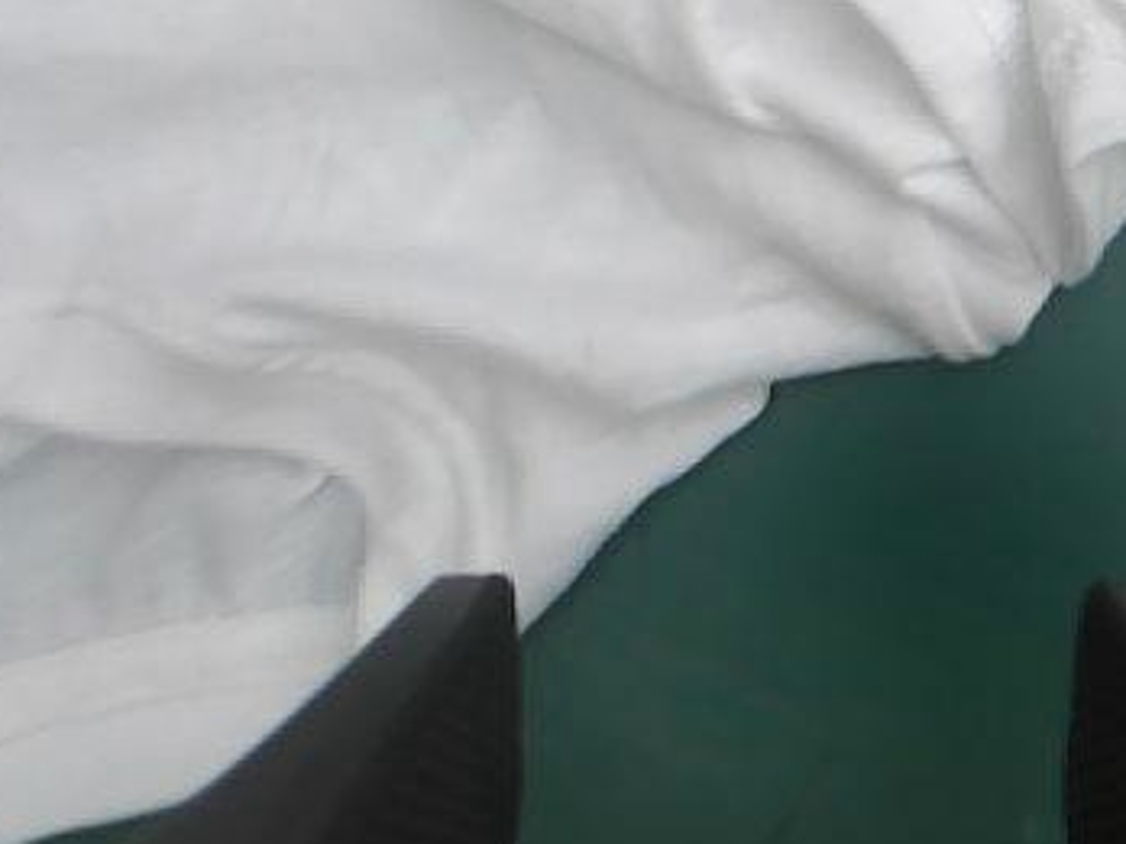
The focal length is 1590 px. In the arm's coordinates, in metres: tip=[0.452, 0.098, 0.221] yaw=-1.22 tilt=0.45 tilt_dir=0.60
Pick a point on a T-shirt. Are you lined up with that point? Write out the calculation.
T-shirt: at (373, 40)
Going straight down, the gripper lands at: (880, 537)
Gap right in the image ≈ -0.085 m
Gap up in the image ≈ 0.080 m
Image right, in the arm's axes = (cos(yaw), sin(yaw)) = (cos(-1.22), sin(-1.22)) = (0.344, -0.939)
Image up, in the arm's axes = (-sin(yaw), cos(yaw)) = (0.939, 0.344)
Move = gap right × image right + gap up × image up = -0.085 × (0.344, -0.939) + 0.080 × (0.939, 0.344) = (0.046, 0.107) m
Goal = tip + move = (0.452, 0.098) + (0.046, 0.107) = (0.498, 0.205) m
Distance to move = √(0.046² + 0.107²) = 0.116 m
Lined up (within 0.02 m)? 0.116 ≥ 0.02, so no
